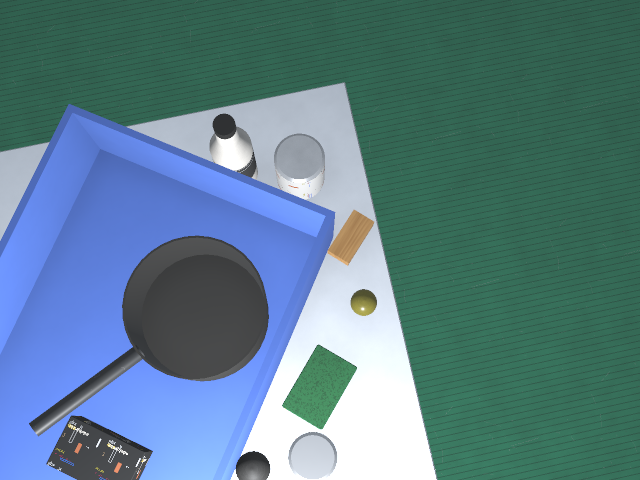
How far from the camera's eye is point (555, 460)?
2116 mm

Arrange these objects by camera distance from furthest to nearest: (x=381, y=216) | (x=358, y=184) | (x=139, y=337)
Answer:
(x=381, y=216) > (x=358, y=184) > (x=139, y=337)

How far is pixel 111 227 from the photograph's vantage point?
140.1 centimetres

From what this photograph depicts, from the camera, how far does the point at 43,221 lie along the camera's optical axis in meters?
1.32

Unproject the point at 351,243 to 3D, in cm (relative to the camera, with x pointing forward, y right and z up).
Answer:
(137.5, 4.7, -0.5)

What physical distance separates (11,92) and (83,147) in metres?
1.06

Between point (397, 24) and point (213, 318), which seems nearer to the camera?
point (213, 318)

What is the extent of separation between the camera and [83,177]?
4.607ft

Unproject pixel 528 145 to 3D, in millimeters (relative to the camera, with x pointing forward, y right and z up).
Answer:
(2270, 519, 235)

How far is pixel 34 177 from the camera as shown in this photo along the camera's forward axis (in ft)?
4.08

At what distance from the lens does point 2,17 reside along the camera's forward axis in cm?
233.5

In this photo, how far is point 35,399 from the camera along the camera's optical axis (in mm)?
1348

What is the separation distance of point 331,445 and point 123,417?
0.33 meters

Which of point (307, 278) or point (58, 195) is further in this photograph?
point (58, 195)

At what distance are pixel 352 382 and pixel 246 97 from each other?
1.12 m

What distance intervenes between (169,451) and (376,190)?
107.1 centimetres

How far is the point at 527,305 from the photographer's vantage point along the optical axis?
2189mm
